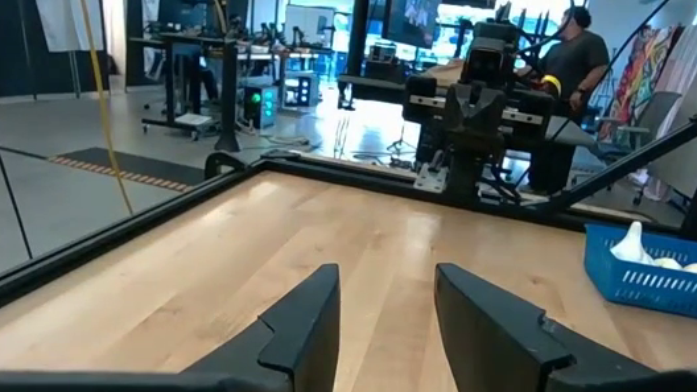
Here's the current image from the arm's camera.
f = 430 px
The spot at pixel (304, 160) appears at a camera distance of 0.85m.
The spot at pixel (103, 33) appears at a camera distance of 4.68m.
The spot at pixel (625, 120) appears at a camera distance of 3.99m.
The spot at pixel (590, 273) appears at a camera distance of 0.53m.
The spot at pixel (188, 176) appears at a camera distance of 3.21m.
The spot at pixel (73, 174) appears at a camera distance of 2.95m.
